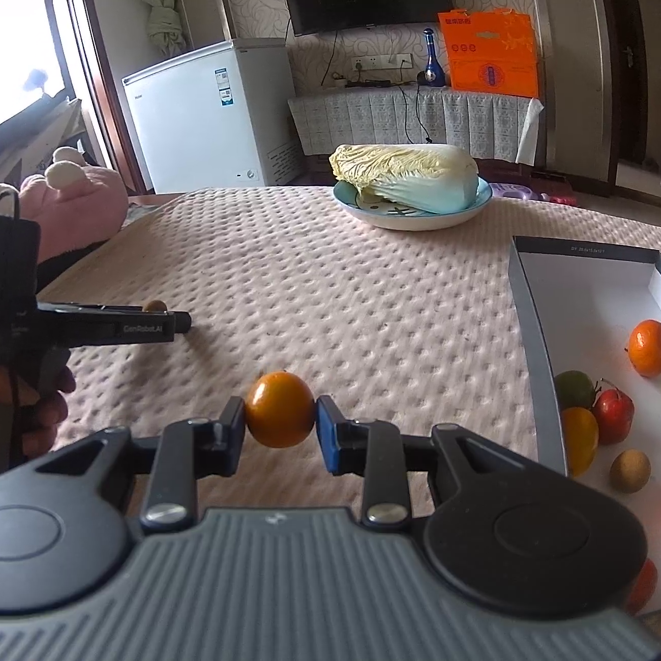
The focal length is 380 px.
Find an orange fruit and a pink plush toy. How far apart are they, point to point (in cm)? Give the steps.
Orange fruit: at (278, 409), depth ≈ 12.5 cm
Pink plush toy: at (78, 205), depth ≈ 49.3 cm
Difference in the image plane ≈ 35.7 cm
Depth difference = 49.3 − 12.5 = 36.8 cm
Distance = √(difference in the image plane² + depth difference²) = √(35.7² + 36.8²) = 51.3 cm
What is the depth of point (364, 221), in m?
0.43
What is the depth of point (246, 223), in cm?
51.3
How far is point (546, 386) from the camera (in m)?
0.17
